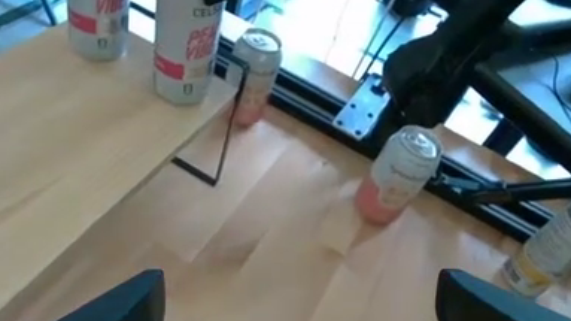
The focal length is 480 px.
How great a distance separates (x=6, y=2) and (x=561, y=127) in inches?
86.96

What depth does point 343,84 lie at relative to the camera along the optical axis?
0.827 meters

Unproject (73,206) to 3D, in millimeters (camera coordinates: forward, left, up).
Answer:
(348, 158, -34)

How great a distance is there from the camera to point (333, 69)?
0.851m

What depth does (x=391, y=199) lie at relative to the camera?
1.968 ft

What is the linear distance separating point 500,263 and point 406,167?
212 millimetres

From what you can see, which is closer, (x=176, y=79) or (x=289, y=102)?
(x=176, y=79)

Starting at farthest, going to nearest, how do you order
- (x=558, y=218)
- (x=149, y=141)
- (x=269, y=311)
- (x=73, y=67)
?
1. (x=558, y=218)
2. (x=269, y=311)
3. (x=73, y=67)
4. (x=149, y=141)

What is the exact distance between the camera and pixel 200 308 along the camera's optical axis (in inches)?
18.75

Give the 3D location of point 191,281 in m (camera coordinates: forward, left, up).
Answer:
(0.496, 0.100, -0.127)

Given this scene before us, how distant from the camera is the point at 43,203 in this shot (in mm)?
341

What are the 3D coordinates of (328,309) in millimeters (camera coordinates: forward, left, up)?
(520, -47, -163)

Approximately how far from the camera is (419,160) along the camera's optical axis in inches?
22.15

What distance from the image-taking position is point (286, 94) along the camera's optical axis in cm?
75.4

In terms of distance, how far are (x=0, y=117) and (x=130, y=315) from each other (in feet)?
1.242

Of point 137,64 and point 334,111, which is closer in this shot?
point 137,64

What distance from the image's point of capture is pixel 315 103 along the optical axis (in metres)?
0.770

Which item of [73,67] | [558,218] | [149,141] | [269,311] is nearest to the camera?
[149,141]

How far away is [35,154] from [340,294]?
0.348 m

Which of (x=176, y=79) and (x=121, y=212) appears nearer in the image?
(x=176, y=79)

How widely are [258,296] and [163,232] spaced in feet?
0.421

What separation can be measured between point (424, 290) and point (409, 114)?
0.230 metres

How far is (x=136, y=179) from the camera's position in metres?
0.383
